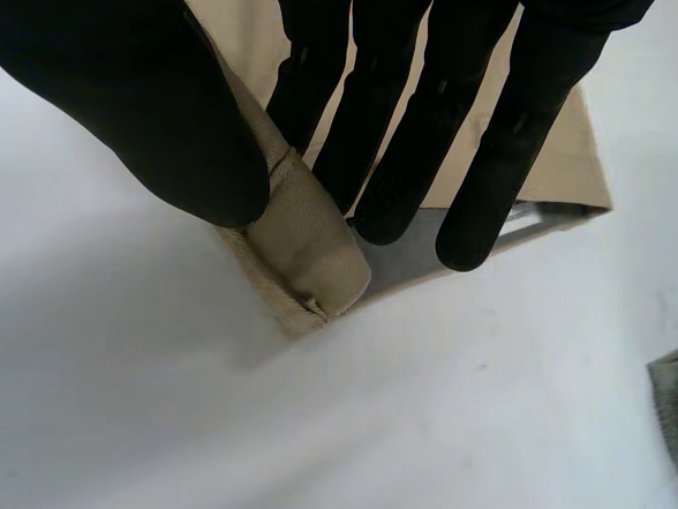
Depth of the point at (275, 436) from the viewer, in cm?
21.1 centimetres

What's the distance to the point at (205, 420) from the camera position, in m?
0.199 metres

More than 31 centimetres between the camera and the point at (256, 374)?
no

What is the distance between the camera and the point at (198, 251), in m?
0.216 metres

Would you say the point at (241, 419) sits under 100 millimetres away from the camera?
no

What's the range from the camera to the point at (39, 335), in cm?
17.9 centimetres

